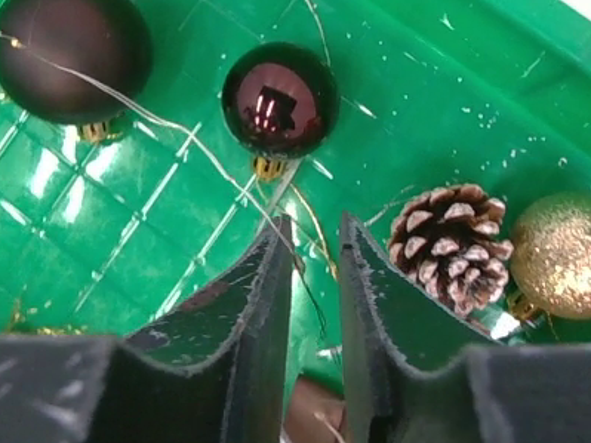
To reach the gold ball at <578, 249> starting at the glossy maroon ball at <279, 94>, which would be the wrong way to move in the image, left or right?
left

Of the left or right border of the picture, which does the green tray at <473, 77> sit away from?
left

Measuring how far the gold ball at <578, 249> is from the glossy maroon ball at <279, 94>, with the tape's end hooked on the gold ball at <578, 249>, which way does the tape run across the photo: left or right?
left

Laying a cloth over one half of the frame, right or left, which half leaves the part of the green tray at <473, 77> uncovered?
left

